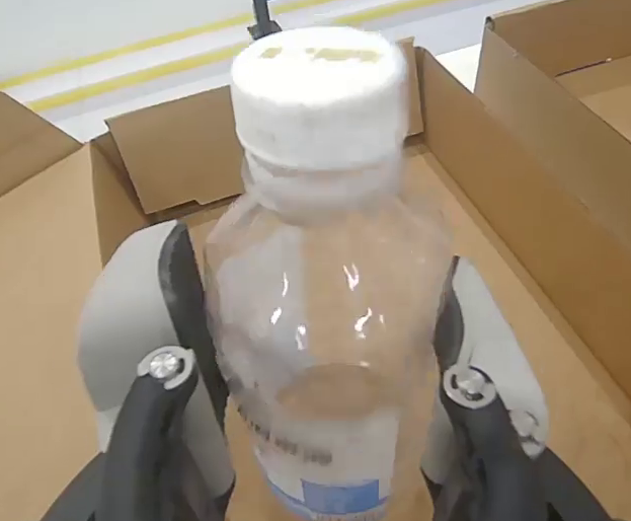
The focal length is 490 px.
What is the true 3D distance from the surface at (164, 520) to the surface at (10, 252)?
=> 0.236 m
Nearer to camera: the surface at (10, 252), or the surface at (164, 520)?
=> The surface at (164, 520)
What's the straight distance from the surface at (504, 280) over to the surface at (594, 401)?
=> 0.078 m
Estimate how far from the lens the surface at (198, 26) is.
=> 2.121 m
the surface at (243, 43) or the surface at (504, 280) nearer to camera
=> The surface at (504, 280)
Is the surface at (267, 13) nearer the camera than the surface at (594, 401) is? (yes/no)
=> No
